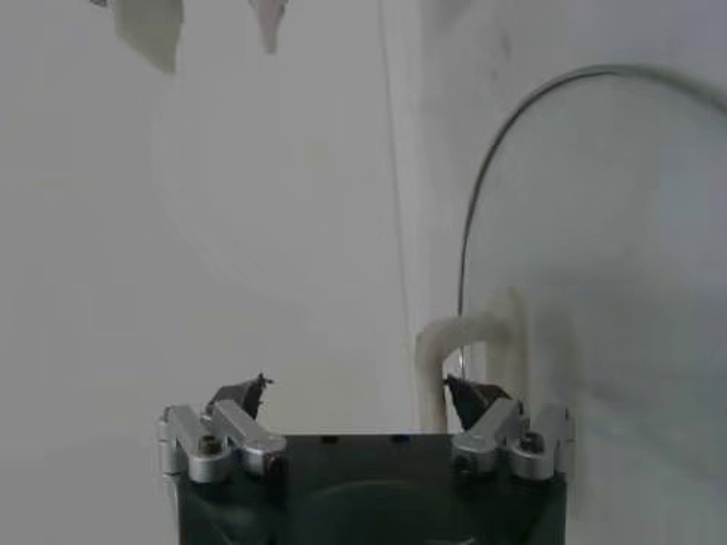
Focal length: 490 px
Relative to the camera, is the spot at <105, 462> farther off than the spot at <714, 231>? -> yes
Measure the straight-line distance from the spot at <403, 298> to the spot at <714, 231>. Measure in centimeters. -> 42.7 cm
Quick one: depth of the spot at <190, 61>, in centimeters? -> 51.5 cm
From the camera, how far is the spot at <71, 216>, in centimeters? -> 50.5 cm
Tell me the distance from the viewpoint to the spot at <403, 298>. Measure in centimeters. -> 56.8 cm
Is the spot at <364, 92> at less than 89 cm from the camera? -> yes
What's the depth to the spot at <326, 305>, in centimeters? -> 55.4 cm
